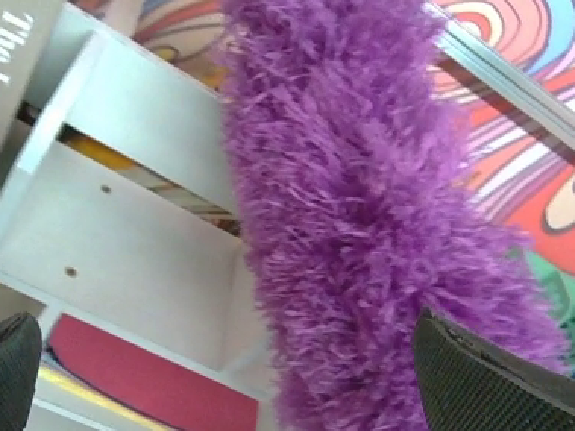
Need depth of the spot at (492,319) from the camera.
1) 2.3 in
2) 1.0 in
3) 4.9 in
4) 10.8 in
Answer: 4) 10.8 in
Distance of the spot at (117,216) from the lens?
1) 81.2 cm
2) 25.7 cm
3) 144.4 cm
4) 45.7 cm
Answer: 4) 45.7 cm
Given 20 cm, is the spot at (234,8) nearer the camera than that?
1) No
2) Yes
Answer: 1) No
